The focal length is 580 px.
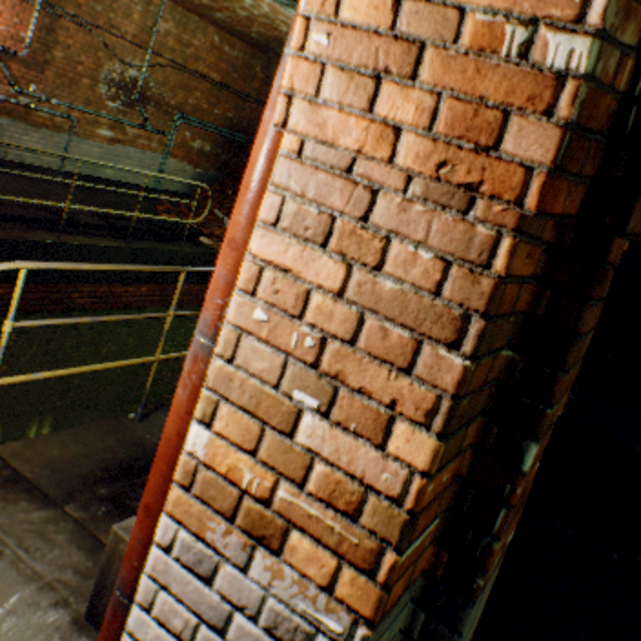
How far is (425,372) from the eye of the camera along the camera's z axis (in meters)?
1.29

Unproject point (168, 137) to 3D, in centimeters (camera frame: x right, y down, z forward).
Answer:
(-327, -405, 1293)

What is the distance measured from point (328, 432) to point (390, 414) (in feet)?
0.57

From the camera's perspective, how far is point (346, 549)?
4.66 ft

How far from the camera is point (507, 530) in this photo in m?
1.60

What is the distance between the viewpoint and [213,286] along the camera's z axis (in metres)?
2.04

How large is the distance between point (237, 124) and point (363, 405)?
14108 millimetres

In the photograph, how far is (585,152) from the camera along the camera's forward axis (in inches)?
46.6

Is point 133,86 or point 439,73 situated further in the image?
point 133,86

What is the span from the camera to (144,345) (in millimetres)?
11844

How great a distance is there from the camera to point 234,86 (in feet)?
45.0

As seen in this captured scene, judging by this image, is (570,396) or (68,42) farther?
(68,42)

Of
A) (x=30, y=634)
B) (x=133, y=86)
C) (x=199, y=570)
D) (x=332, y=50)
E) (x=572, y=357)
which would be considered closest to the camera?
(x=332, y=50)

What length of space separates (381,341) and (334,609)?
0.64m

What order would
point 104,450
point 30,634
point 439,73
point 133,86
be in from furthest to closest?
point 133,86 > point 104,450 > point 30,634 > point 439,73

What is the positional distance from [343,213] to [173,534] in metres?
0.99

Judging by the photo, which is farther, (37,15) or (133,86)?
(133,86)

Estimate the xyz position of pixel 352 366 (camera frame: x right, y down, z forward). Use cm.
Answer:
(8, 10, 138)

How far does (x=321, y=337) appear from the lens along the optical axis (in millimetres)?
1425

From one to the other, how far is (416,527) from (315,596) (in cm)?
31

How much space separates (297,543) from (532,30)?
1.27 m

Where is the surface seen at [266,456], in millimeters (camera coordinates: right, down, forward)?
(-124, 332, 1528)

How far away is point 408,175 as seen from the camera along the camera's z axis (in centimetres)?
128
